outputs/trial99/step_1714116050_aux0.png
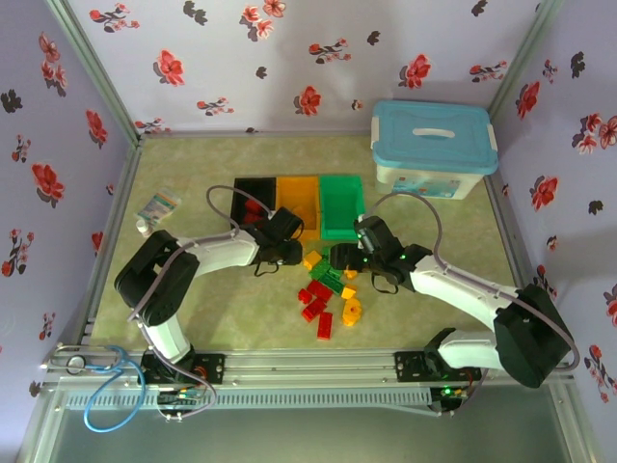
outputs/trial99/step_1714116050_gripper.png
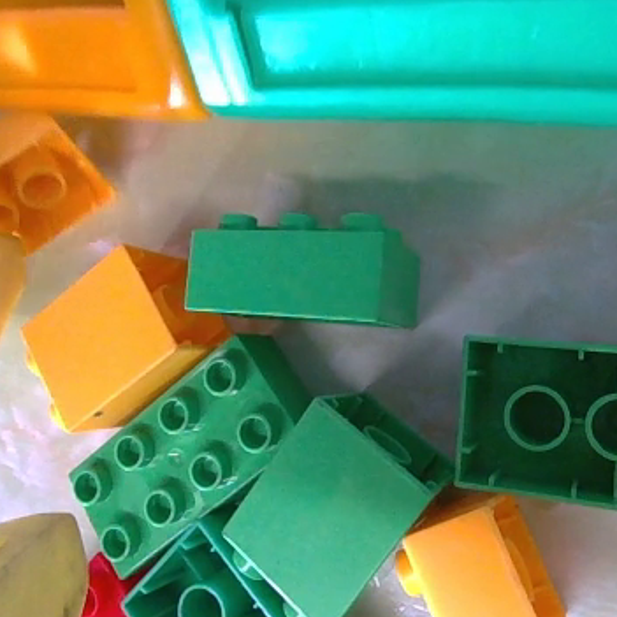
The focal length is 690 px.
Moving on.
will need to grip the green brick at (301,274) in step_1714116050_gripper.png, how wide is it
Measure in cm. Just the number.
2.5
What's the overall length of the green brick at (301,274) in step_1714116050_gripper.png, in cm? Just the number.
5.5
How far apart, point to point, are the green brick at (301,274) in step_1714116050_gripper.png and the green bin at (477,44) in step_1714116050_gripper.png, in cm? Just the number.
6.0
